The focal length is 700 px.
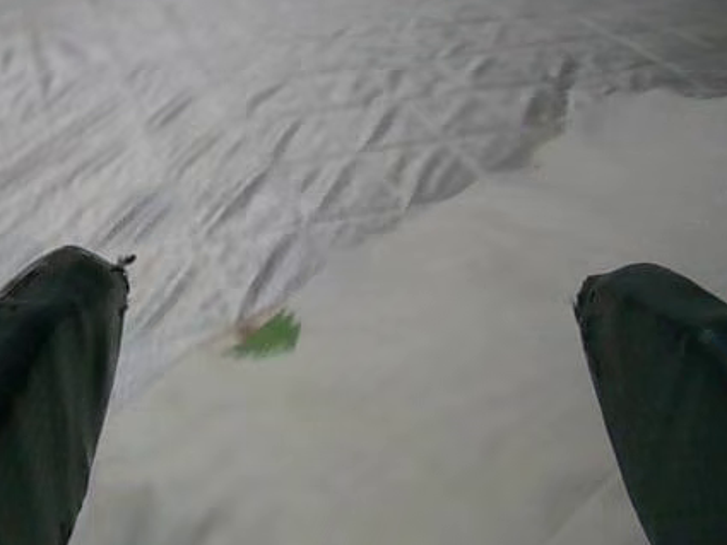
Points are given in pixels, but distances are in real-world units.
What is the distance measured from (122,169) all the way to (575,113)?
504mm

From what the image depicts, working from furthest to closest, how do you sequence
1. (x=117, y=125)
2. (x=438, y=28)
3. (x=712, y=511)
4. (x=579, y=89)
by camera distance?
(x=438, y=28) → (x=579, y=89) → (x=117, y=125) → (x=712, y=511)

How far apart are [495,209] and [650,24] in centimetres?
76.0

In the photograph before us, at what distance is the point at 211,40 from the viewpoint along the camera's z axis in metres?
0.900

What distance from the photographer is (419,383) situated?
0.975 feet

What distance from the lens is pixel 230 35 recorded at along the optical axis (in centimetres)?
91.7

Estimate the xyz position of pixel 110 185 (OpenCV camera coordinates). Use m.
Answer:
(-0.241, -0.083, 0.640)

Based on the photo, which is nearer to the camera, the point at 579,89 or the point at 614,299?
the point at 614,299

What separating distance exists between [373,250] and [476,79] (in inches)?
20.25

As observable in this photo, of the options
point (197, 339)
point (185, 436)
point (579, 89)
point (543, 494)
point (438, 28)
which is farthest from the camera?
point (438, 28)

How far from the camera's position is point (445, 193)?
669 mm

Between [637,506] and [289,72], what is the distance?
2.633 feet

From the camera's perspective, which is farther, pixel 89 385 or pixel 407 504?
pixel 407 504

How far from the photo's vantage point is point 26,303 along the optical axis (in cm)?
7.2

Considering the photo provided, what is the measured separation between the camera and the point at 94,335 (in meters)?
0.084

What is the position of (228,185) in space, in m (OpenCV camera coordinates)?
(-0.129, -0.084, 0.653)

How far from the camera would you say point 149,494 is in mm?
302

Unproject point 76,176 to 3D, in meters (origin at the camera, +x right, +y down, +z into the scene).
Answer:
(-0.278, -0.093, 0.646)

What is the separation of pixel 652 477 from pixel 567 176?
1.181ft

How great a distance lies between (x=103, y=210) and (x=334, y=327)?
1.175ft

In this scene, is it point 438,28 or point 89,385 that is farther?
point 438,28

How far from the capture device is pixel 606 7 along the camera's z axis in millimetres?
1060

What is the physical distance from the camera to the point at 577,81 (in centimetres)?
86.6
